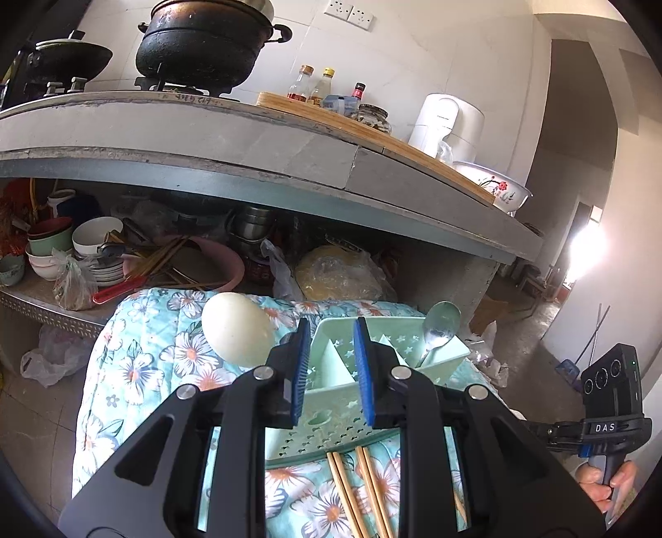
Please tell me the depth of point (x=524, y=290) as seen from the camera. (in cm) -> Approximately 324.9 cm
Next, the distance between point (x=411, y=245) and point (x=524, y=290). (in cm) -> Approximately 385.2 cm
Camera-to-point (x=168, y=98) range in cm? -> Approximately 18.0 cm
